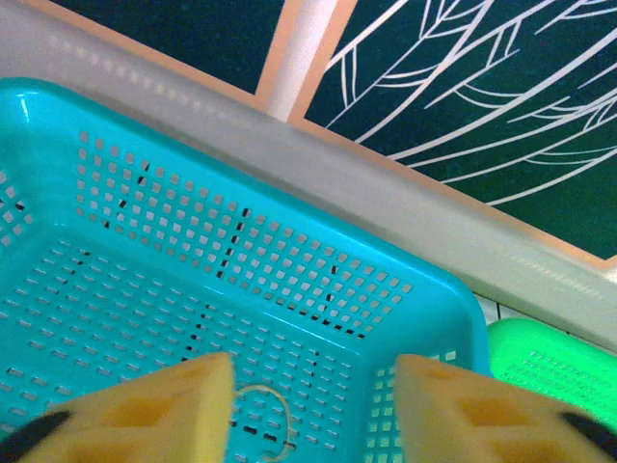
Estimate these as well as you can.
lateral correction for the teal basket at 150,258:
left
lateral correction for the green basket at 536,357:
right
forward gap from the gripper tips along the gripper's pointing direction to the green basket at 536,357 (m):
0.154
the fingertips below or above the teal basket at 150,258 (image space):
below
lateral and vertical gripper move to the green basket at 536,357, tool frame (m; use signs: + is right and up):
0.178, -0.146
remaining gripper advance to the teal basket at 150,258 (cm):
19.1
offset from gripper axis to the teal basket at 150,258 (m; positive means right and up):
-0.126, -0.078
